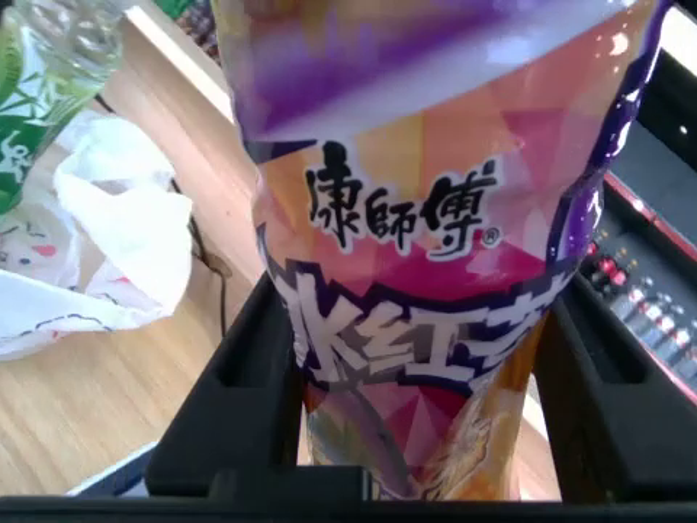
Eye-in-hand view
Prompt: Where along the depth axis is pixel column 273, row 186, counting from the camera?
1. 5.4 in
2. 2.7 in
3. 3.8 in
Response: 2

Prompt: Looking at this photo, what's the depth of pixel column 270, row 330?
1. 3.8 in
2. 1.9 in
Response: 1

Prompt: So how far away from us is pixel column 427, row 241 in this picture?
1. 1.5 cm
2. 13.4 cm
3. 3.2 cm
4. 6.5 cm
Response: 4

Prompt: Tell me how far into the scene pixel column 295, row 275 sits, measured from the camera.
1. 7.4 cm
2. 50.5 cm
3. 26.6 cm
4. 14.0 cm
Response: 1

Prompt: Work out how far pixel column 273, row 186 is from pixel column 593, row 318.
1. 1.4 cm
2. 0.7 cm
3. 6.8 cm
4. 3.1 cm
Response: 3

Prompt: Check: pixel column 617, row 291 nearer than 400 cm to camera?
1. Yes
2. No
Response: 1

